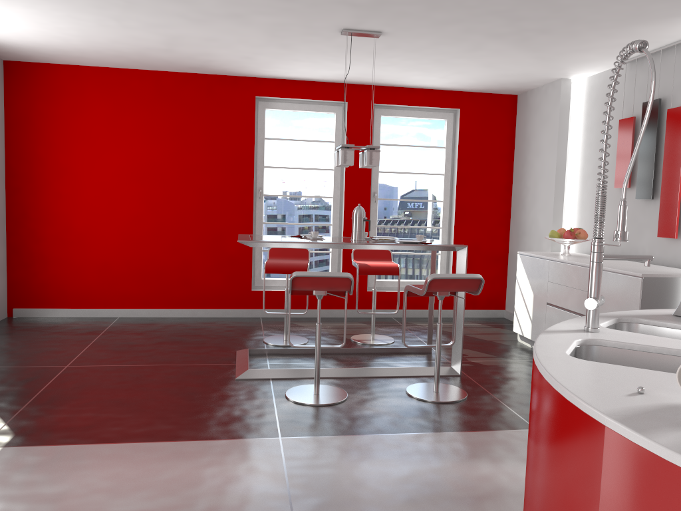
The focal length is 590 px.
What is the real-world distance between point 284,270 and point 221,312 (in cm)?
155

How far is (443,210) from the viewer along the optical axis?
22.6 feet

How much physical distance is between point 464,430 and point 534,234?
3.48m

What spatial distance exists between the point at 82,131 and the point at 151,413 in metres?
3.72

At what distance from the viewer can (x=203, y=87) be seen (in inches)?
245

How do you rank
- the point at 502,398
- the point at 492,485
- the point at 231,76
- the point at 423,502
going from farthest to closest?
the point at 231,76 → the point at 502,398 → the point at 492,485 → the point at 423,502

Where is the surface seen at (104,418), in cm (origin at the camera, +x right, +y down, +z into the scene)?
(-136, 94, 340)

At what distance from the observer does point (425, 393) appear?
4.02 m

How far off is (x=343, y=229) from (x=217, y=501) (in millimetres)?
4347

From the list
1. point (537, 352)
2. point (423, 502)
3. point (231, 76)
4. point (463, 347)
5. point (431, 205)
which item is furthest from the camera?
point (431, 205)

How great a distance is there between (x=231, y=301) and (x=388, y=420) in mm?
3344

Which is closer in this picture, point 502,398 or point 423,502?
point 423,502

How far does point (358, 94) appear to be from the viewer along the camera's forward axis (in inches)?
256

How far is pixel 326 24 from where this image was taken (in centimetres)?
438

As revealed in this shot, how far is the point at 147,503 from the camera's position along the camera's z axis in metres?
2.48

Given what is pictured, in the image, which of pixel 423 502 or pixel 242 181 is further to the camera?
pixel 242 181

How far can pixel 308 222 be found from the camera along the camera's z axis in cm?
666

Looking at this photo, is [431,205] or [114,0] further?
[431,205]

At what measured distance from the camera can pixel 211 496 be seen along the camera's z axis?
2550mm

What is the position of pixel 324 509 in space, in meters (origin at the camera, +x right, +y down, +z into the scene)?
(-0.07, 1.06, 2.47)

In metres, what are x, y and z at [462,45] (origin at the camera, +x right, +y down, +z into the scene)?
(1.00, -1.71, 4.82)

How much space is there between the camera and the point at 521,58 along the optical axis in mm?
5154

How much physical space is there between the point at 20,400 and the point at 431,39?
12.8 ft
